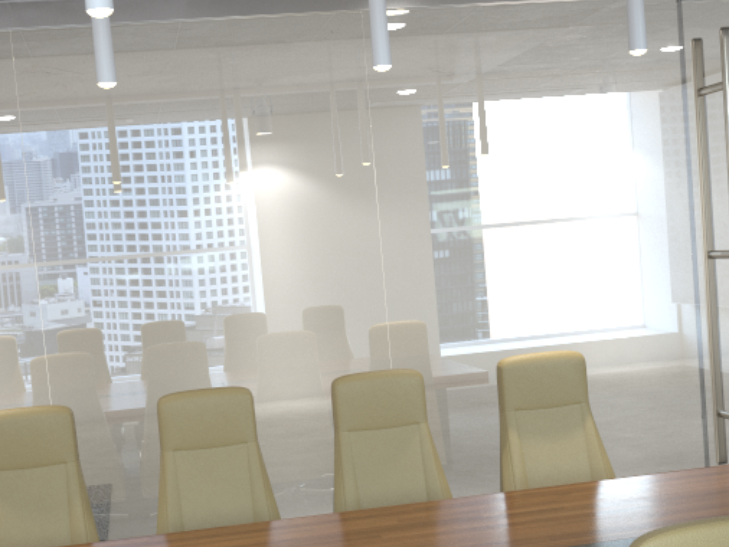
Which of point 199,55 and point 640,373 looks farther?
point 640,373

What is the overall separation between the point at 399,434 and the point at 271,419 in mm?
1831

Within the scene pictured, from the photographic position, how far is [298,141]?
297 inches

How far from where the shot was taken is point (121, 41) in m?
7.35

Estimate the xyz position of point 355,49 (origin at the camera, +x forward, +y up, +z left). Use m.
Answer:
(7.60, 1.31, 0.05)

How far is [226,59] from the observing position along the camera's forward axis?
746 centimetres

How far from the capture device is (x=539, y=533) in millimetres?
4588

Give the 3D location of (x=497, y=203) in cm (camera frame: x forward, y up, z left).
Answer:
(777, 42, -80)

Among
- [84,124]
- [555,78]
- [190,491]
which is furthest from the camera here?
[555,78]

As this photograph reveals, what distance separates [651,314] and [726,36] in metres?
1.73

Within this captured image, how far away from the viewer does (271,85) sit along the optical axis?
24.6 feet

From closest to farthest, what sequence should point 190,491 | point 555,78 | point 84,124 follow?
point 190,491, point 84,124, point 555,78

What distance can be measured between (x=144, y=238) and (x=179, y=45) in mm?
1119

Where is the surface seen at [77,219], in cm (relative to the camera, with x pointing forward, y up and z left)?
(731, 30, 164)

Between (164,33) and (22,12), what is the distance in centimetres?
79

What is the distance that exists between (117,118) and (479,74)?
2149 millimetres

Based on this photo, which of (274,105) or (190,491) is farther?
(274,105)

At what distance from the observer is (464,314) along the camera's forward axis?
773cm

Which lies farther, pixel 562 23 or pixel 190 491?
pixel 562 23

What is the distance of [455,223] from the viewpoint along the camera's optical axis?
7721 millimetres

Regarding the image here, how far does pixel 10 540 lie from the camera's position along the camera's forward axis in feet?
17.9

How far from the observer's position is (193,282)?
7.43 m

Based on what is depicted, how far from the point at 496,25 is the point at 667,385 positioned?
2.46 meters
